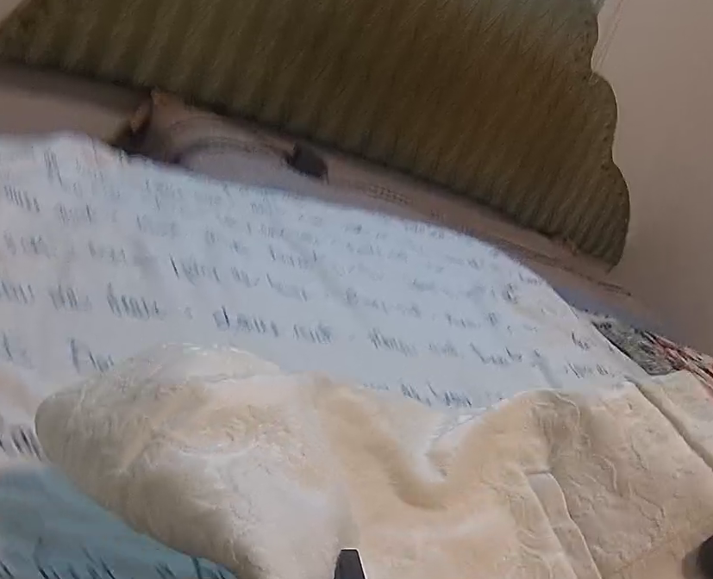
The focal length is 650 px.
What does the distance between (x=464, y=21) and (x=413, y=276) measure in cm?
114.2

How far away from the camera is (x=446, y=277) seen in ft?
2.459

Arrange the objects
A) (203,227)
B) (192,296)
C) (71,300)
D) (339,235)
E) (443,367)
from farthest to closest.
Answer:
(339,235) > (203,227) > (443,367) > (192,296) > (71,300)

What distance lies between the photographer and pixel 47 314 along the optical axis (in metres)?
0.326

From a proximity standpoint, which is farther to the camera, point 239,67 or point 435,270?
point 239,67

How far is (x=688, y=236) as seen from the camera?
2191mm

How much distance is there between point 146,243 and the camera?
1.516 feet

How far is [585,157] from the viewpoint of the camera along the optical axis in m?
2.030

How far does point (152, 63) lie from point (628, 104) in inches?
61.98

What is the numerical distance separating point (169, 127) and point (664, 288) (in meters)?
1.861

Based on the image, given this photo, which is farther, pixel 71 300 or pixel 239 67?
pixel 239 67

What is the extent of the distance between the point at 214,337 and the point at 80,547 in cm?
19.4

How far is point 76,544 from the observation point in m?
0.201

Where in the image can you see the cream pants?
[563, 488]

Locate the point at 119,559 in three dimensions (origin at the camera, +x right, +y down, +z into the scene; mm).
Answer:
(-85, 94, 204)

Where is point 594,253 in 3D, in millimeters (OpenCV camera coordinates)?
(886, -159, 2303)

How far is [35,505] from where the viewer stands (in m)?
0.207

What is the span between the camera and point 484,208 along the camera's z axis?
1.928m

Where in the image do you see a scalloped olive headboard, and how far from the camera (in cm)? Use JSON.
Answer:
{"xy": [339, 49], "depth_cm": 146.3}
